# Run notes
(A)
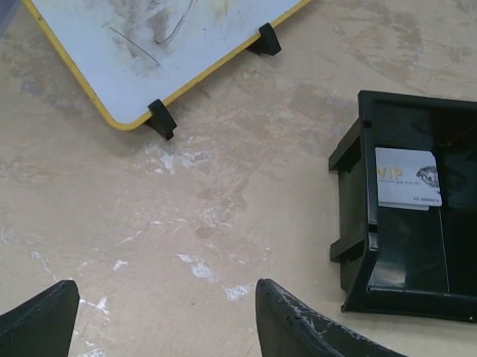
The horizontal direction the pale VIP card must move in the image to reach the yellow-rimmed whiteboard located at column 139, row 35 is left.
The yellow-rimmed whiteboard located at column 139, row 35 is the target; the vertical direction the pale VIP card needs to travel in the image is up.
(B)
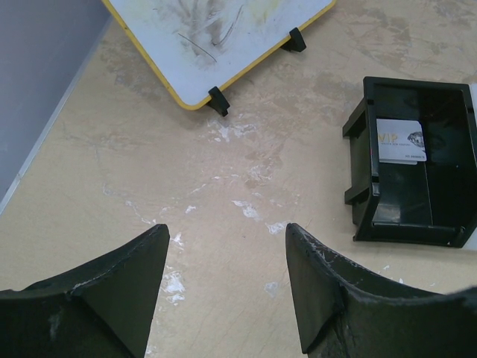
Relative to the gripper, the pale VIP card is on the right.
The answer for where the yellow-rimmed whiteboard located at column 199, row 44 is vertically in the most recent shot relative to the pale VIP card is up.
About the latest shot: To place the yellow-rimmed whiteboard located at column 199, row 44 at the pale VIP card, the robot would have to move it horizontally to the right in the image.
